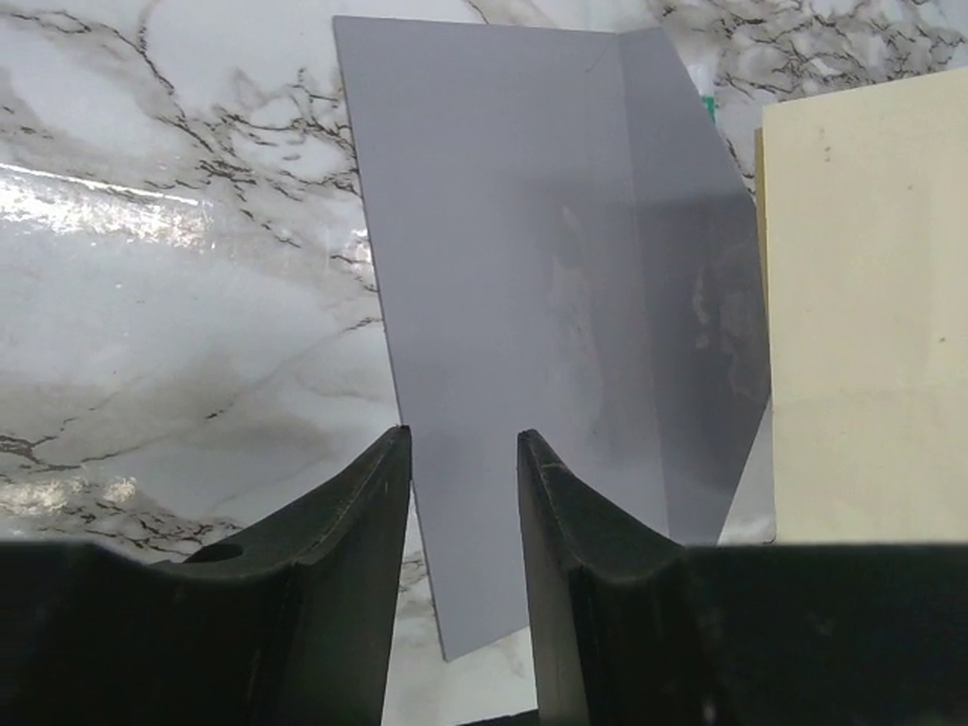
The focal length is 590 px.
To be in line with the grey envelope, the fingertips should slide 0.035 m to the right.
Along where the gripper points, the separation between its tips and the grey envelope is 0.105 m.
